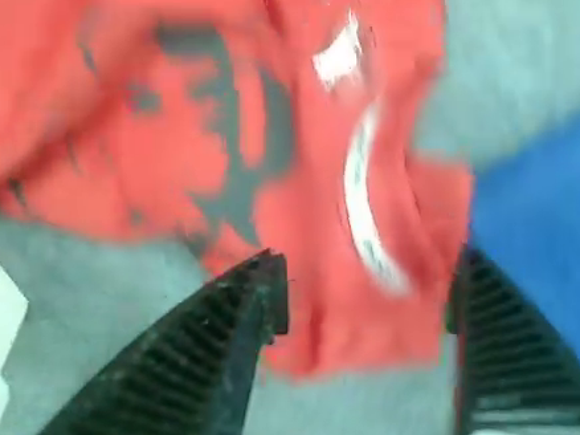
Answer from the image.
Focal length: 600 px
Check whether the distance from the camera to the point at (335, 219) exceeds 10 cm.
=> yes
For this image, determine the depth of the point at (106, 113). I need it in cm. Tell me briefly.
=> Its depth is about 23.1 cm.
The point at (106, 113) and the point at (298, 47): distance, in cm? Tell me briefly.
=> About 7.7 cm apart.
